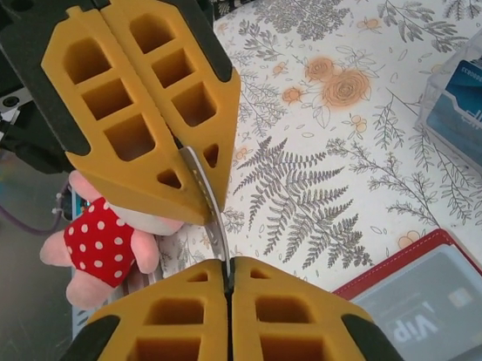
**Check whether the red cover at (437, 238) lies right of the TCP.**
Yes.

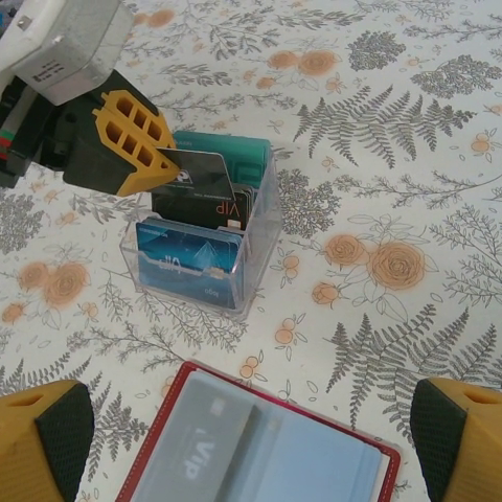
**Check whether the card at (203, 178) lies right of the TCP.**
No.

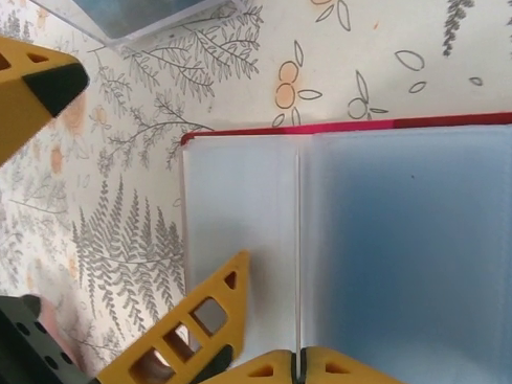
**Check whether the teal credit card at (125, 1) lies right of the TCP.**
No.

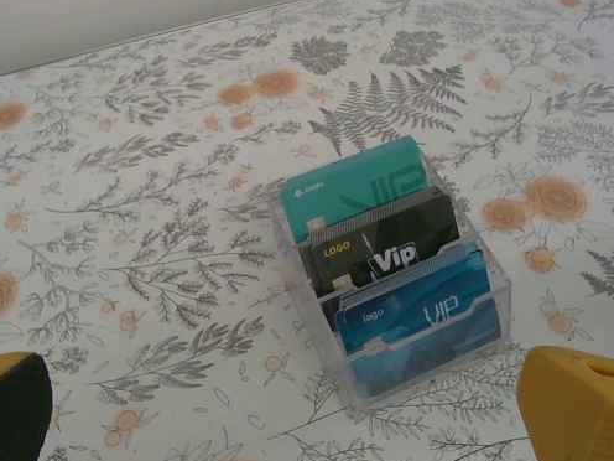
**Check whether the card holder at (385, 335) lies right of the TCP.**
Yes.

